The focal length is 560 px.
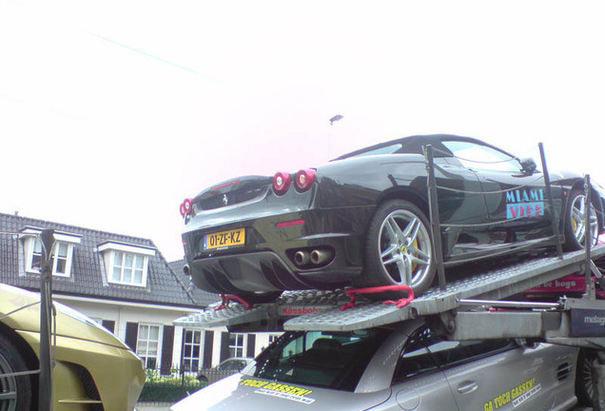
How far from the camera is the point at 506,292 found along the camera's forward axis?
392cm

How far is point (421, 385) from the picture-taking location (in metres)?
3.34

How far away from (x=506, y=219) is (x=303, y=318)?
2251 millimetres

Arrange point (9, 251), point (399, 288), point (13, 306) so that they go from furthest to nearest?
point (9, 251) > point (399, 288) > point (13, 306)

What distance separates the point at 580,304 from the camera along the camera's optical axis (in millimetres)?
4016

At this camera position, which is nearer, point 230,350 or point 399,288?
point 399,288

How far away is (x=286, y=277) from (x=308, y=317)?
1.28 feet

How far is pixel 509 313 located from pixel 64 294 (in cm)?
1784

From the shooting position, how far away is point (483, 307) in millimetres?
3580

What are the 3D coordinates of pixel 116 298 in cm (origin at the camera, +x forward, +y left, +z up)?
(1983, 660, -329)

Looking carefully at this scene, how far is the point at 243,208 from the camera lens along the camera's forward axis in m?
3.94

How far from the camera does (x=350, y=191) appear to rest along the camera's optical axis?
3.69m

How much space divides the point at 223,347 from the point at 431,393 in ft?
68.1

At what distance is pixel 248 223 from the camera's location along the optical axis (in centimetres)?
381

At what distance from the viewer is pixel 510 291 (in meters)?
3.96

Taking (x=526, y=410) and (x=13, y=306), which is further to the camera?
(x=526, y=410)

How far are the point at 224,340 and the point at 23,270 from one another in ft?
27.1

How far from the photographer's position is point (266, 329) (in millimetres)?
4570

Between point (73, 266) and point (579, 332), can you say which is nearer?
point (579, 332)

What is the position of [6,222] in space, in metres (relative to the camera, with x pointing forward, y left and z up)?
(20.06, 10.64, -0.60)

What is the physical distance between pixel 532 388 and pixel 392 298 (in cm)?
136

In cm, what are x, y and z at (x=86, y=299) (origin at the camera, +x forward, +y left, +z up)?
(1919, 743, -322)

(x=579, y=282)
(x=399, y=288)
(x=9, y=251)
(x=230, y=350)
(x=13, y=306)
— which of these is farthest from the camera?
(x=230, y=350)
